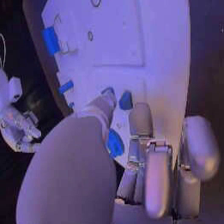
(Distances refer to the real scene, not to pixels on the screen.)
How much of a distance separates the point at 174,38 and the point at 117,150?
209 millimetres

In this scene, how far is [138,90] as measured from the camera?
15.5cm

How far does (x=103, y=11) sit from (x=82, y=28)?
6.2 centimetres

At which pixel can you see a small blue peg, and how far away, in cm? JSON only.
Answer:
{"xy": [115, 143], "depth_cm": 25.2}

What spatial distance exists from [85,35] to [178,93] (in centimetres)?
16.2

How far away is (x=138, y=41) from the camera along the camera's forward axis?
0.407 feet

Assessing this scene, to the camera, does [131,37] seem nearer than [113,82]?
Yes

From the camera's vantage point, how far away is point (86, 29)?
0.577ft

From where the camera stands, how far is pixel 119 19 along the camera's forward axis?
12.6 centimetres

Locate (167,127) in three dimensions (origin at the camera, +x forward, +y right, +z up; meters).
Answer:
(0.147, 0.076, -0.015)

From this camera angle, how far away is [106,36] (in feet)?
0.498

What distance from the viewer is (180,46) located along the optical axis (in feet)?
0.324

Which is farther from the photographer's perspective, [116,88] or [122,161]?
[122,161]

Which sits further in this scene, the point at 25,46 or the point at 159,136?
the point at 25,46

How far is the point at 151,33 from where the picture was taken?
11.4cm

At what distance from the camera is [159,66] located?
4.84 inches

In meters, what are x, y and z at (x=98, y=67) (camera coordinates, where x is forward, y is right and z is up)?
(0.199, -0.024, 0.063)

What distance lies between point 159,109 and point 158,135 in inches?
1.42
